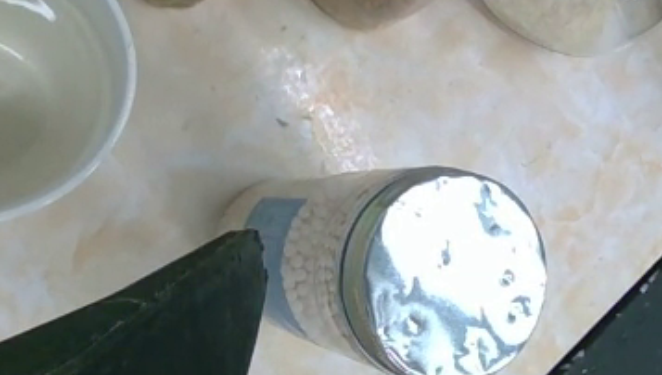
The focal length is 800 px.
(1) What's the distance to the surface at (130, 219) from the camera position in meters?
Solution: approximately 0.329 metres
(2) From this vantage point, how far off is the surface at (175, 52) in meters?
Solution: approximately 0.336 metres
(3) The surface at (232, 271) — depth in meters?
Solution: approximately 0.140 metres
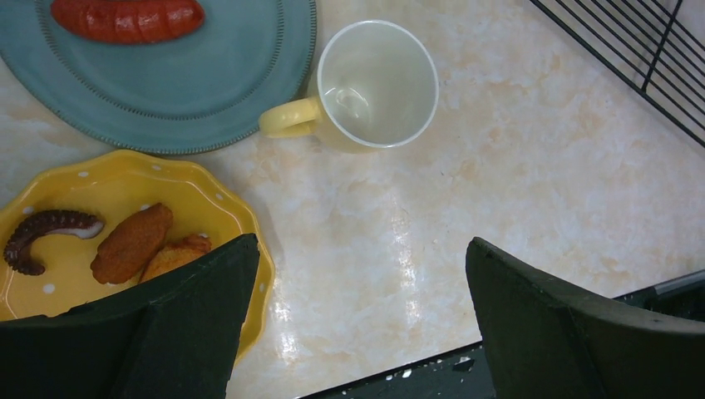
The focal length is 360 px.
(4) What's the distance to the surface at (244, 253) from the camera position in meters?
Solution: approximately 0.134 metres
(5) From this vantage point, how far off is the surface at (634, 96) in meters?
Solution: approximately 0.421 metres
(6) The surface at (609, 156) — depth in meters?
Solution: approximately 0.413 metres
